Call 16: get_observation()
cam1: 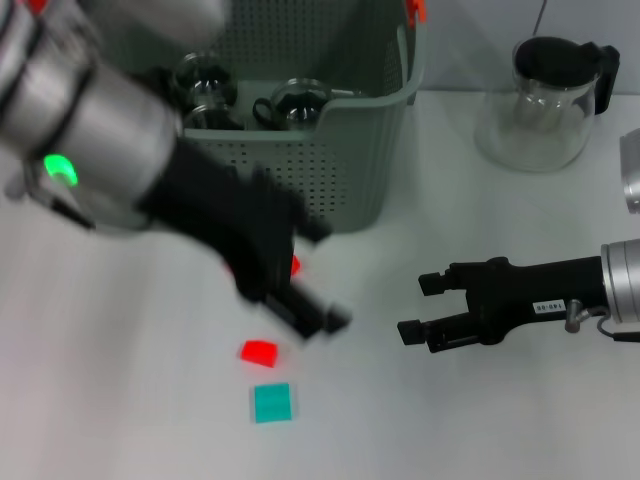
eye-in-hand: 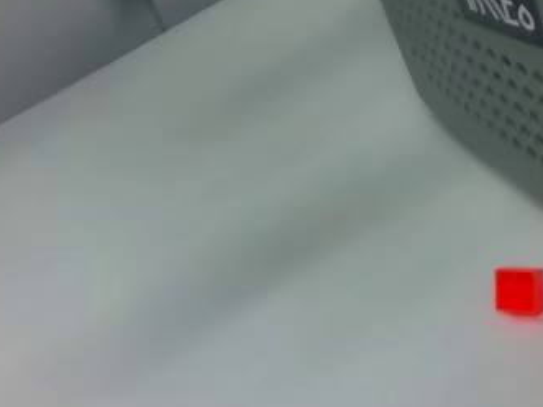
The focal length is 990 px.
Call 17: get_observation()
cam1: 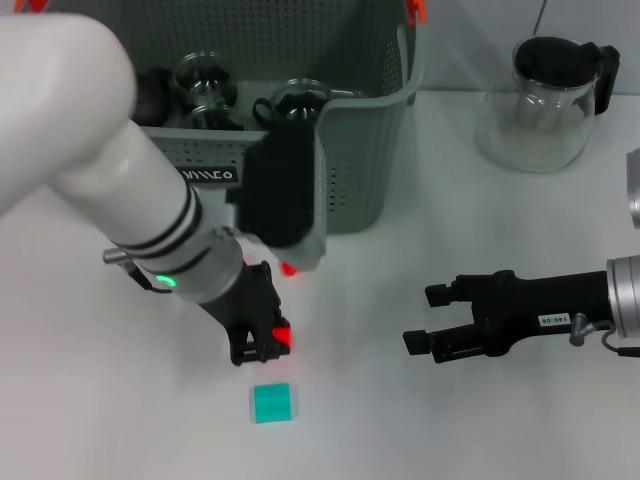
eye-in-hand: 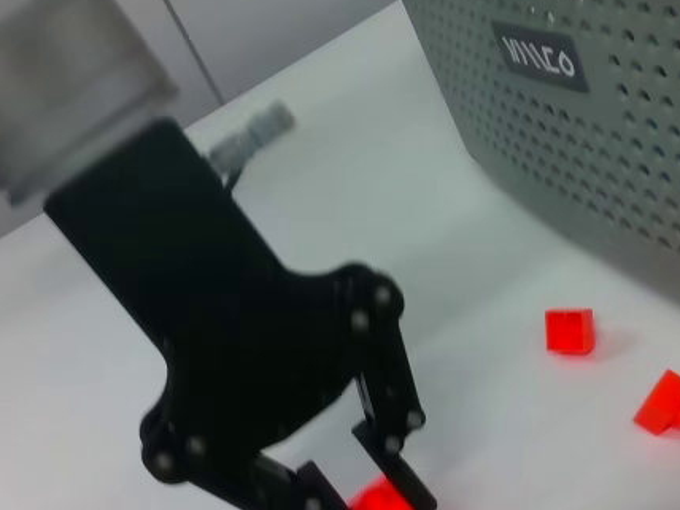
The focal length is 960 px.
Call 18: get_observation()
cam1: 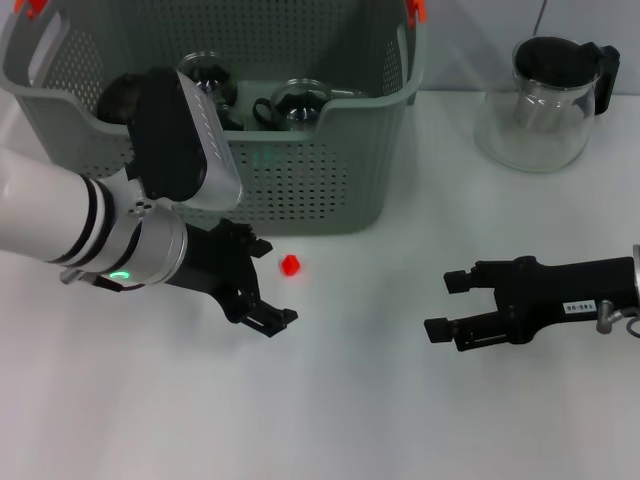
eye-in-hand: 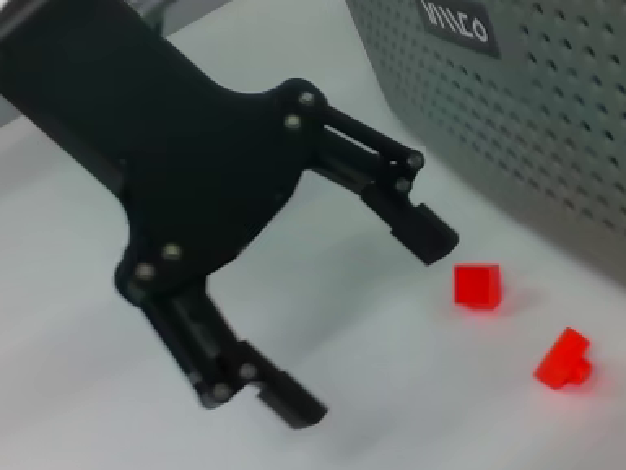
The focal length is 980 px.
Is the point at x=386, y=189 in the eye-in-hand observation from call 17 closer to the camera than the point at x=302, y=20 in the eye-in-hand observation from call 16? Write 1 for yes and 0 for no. 1
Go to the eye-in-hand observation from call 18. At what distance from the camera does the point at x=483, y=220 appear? About 43.6 cm.
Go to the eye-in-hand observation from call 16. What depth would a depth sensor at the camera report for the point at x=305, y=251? About 45.5 cm.
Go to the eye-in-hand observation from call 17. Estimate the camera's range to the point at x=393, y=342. About 26.2 cm.
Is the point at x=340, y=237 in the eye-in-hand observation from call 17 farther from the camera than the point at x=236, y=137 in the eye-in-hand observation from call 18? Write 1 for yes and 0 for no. 1
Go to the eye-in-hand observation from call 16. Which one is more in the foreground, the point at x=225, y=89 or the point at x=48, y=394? The point at x=48, y=394.
